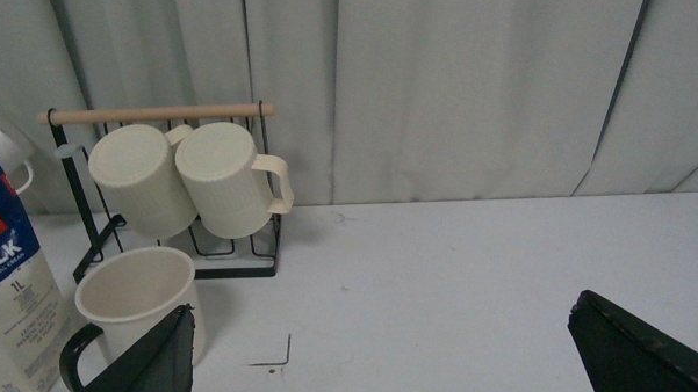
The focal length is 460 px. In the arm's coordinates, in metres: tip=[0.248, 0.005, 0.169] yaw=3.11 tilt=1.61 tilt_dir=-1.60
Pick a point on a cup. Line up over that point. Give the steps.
Cup: pixel (135, 298)
Where the gripper would land: below the image
Error right in the image ≈ -0.196 m
Error up in the image ≈ 0.261 m
Image right, in the arm's axes = (cos(yaw), sin(yaw)) = (cos(3.11), sin(3.11)) = (-1.000, 0.032)
Image up, in the arm's axes = (-sin(yaw), cos(yaw)) = (-0.032, -1.000)
Move = error right × image right + error up × image up = -0.196 × (-1.000, 0.032) + 0.261 × (-0.032, -1.000) = (0.188, -0.267) m
Goal = tip + move = (0.248, 0.005) + (0.188, -0.267) = (0.436, -0.262) m
Distance to move = √(0.188² + (-0.267)²) = 0.327 m
Lined up to begin with (within 0.02 m)? 0.327 ≥ 0.02, so no
